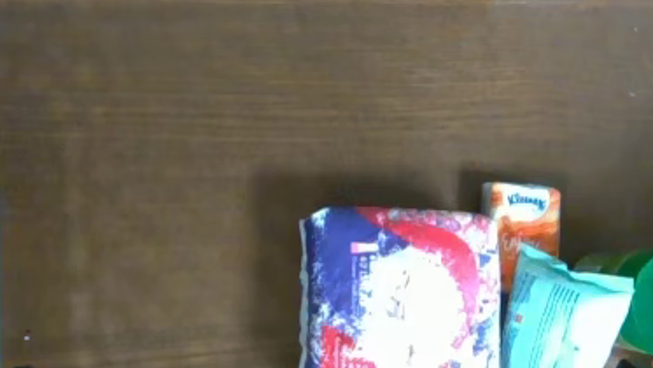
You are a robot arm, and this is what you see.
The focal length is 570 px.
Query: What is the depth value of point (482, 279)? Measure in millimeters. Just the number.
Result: 356
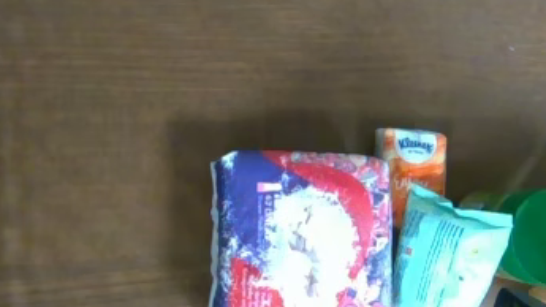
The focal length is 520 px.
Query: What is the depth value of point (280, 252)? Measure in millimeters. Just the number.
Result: 345
